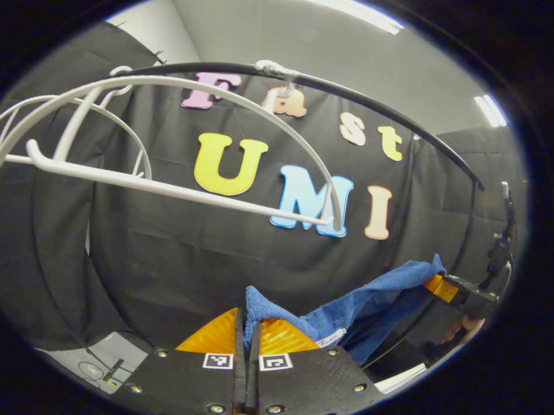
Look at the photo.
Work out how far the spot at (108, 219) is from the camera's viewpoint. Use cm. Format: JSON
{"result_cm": 59.7}

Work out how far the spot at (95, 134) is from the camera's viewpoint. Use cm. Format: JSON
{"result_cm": 50.0}

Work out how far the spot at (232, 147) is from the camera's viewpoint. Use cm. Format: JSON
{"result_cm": 83.0}

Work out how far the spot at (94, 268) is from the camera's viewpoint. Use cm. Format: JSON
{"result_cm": 57.0}

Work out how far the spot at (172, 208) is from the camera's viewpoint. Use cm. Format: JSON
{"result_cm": 69.4}

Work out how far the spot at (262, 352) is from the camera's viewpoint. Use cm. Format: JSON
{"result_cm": 6.9}

